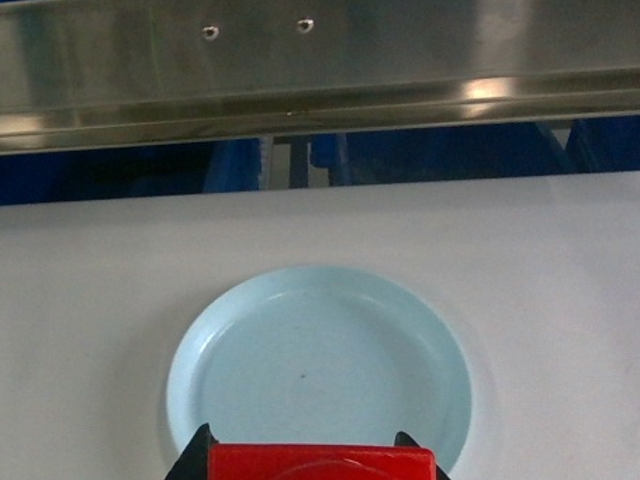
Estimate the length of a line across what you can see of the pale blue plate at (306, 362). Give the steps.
Physical size ≈ 17.9 cm
Endpoints: (175, 354), (468, 372)
Apparent size = √((468 − 175)² + (372 − 354)²) = 294 px
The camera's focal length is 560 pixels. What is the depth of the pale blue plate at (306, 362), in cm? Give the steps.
Depth = focal length × physical size ÷ apparent size = 560 × 17.9 ÷ 294 = 34.1 cm
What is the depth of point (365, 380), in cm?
35.1
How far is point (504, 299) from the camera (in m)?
0.383
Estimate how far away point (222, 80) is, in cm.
35.6
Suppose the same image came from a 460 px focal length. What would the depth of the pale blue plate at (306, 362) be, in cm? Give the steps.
Depth = focal length × physical size ÷ apparent size = 460 × 17.9 ÷ 294 = 28.0 cm
